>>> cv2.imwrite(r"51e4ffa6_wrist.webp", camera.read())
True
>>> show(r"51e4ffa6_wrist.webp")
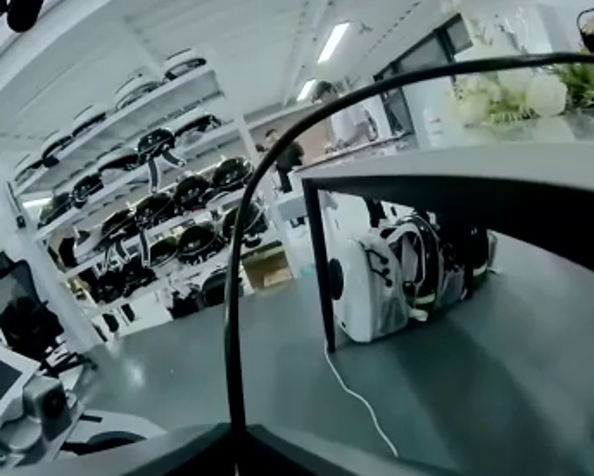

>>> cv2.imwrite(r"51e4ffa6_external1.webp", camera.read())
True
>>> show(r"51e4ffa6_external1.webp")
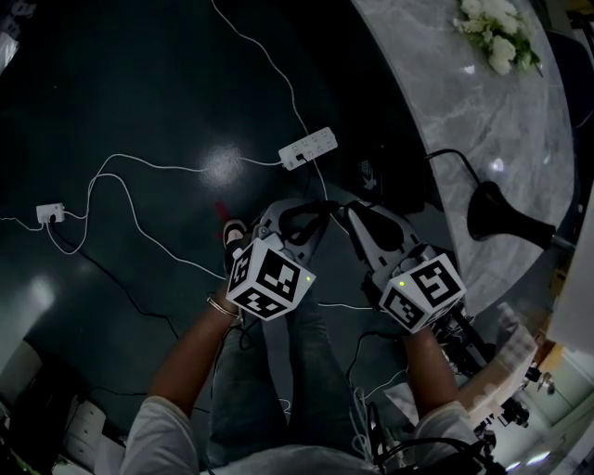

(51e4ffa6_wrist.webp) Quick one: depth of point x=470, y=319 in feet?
Roughly 3.2 feet.

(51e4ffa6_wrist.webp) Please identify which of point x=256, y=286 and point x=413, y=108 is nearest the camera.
The nearer one is point x=256, y=286.

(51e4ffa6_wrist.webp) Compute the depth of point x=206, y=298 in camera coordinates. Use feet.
Close to 6.7 feet.

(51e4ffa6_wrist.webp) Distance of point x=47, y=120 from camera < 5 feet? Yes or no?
no

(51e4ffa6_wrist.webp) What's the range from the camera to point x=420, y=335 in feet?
Looks like 3.2 feet.

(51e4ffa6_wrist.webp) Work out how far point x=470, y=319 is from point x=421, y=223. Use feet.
Roughly 1.4 feet.

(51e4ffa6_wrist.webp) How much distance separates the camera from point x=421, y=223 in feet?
The depth is 3.5 feet.

